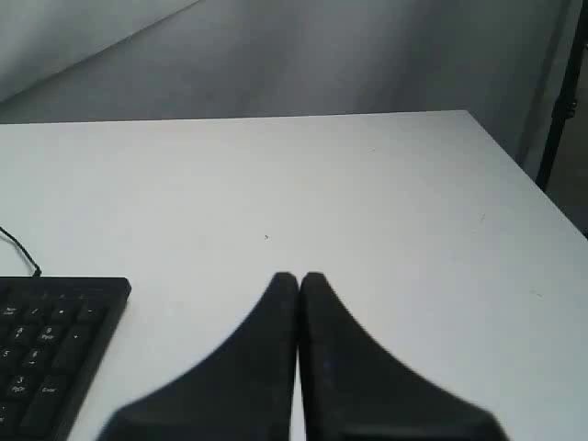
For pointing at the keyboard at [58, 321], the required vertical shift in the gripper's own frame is down.
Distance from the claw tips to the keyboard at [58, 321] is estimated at 26.6 cm.
